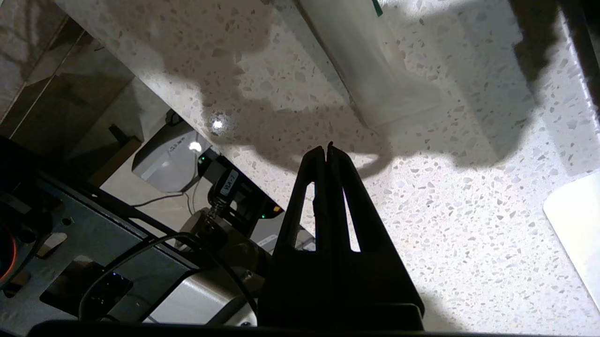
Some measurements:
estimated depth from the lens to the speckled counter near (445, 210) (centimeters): 19.3
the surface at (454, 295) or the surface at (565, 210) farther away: surface at (454, 295)
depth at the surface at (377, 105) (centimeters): 14.9
